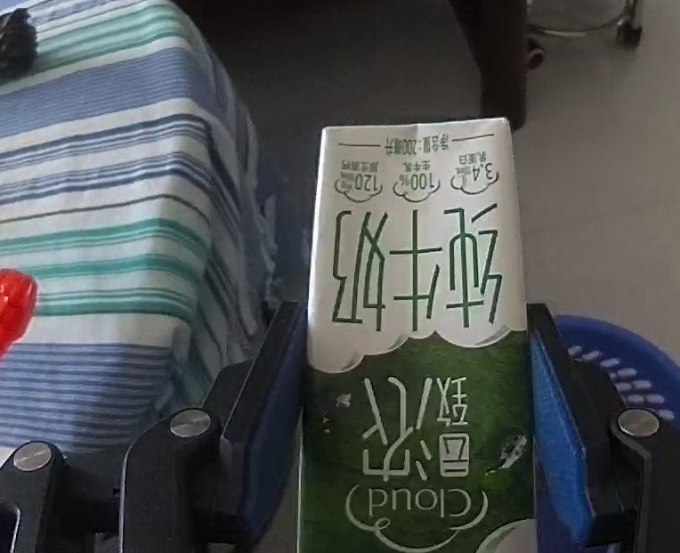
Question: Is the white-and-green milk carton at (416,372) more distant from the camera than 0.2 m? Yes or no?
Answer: no

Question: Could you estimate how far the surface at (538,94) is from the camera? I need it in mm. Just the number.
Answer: 830

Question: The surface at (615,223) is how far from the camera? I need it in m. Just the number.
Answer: 0.699

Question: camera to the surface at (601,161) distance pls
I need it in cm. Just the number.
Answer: 74.9

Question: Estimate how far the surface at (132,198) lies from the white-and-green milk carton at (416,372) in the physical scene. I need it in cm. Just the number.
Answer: 21.2

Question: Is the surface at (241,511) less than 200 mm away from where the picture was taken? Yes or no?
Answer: yes

